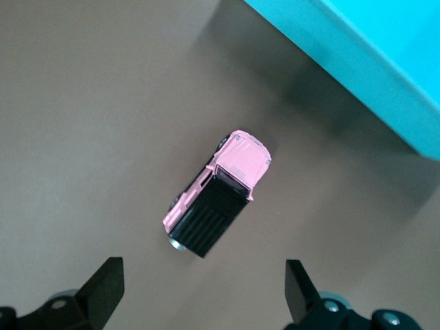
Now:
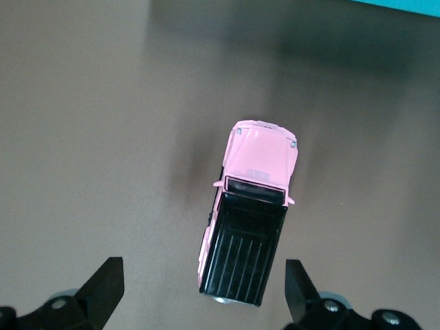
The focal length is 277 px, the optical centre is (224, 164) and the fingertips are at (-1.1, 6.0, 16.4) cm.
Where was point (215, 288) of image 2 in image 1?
[179, 235]
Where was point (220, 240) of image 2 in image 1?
[197, 205]
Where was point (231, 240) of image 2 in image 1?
[205, 208]
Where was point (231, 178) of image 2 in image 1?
[220, 167]
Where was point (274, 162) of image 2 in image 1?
[251, 168]
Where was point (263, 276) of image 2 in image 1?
[215, 240]
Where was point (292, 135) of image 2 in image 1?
[269, 155]
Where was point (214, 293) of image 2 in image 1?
[177, 239]
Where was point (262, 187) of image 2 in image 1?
[236, 181]
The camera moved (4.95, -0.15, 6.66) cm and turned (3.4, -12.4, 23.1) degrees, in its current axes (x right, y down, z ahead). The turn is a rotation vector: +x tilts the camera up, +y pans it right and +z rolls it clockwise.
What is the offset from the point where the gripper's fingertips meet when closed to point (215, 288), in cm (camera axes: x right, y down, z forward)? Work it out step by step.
Match in image 1: (179, 235)
Lens distortion: small
With the camera's turn undone = (179, 235) rotated by (-3.4, 12.4, -23.1) degrees = (273, 253)
Disparity in x = 273 - 215 = 58 px
Pixels from centre = 273 - 224 = 49 px
Depth = (focal length * move right - pixels from centre * move ahead) / disparity = (277 * 4.95 - 49 * 6.66) / 58 = (1371.15 - 326.34) / 58 = 1044.81 / 58 = 18.0 cm
Right of the camera = (x - centre x) * depth / focal length = (215 - 224) * 18.0 / 277 = -0.6 cm
Down from the camera = (y - centre y) * depth / focal length = (288 - 164) * 18.0 / 277 = 8.1 cm
From the fingertips = (right, down, depth) - fingertips = (-0.6, 8.1, 18.0) - (-1.1, 6.0, 16.4) = (0.5, 2.1, 1.6) cm
Would closing now pinch that exact spot? no
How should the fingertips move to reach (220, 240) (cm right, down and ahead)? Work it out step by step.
Match in image 1: (197, 205)
Lens distortion: small
With the camera's turn undone = (197, 205) rotated by (-3.4, 12.4, -23.1) degrees = (278, 217)
Disparity in x = 278 - 220 = 58 px
Pixels from centre = 278 - 224 = 54 px
Depth = (focal length * move right - pixels from centre * move ahead) / disparity = (277 * 4.95 - 54 * 6.66) / 58 = (1371.15 - 359.64) / 58 = 1011.51 / 58 = 17.4 cm
Right of the camera = (x - centre x) * depth / focal length = (220 - 224) * 17.4 / 277 = -0.3 cm
Down from the camera = (y - centre y) * depth / focal length = (240 - 164) * 17.4 / 277 = 4.8 cm
From the fingertips = (right, down, depth) - fingertips = (-0.3, 4.8, 17.4) - (-1.1, 6.0, 16.4) = (0.8, -1.2, 1.0) cm
Would closing now pinch that exact spot? maybe
